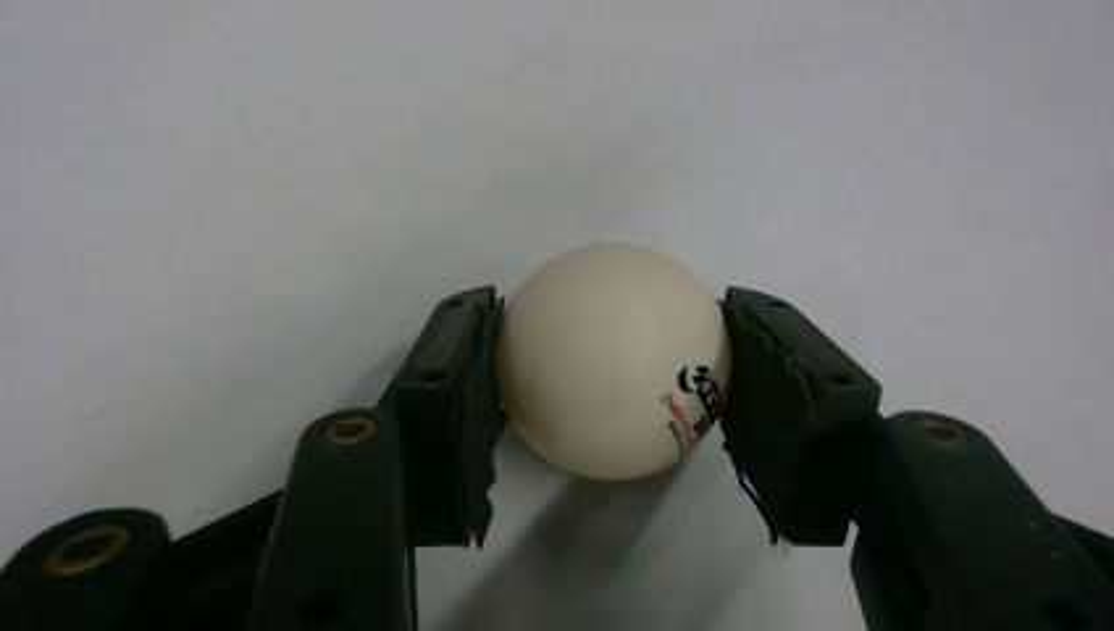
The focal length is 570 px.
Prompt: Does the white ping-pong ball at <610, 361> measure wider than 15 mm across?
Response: Yep

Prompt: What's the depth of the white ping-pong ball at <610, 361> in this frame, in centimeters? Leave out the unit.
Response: 7.1

